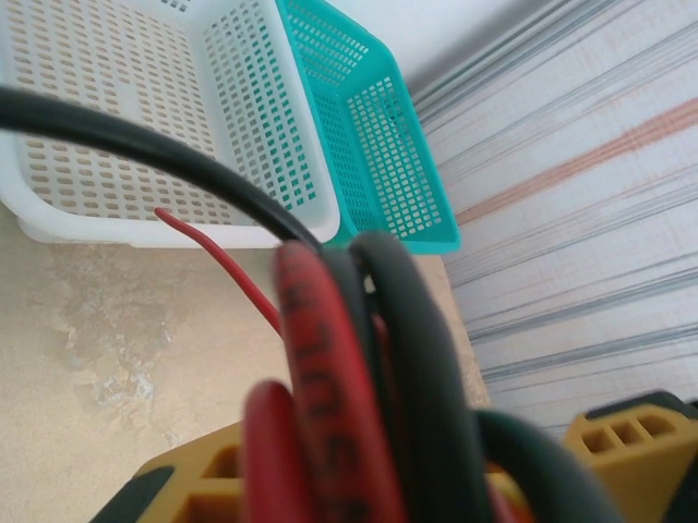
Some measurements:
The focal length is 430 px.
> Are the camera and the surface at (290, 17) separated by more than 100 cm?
Nope
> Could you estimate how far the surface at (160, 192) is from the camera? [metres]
0.383 m
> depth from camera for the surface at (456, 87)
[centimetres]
82.9 cm
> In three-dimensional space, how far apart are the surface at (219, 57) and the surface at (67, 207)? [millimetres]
253 mm
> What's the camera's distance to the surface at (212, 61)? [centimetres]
47.7 cm
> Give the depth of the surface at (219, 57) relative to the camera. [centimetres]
47.3 cm
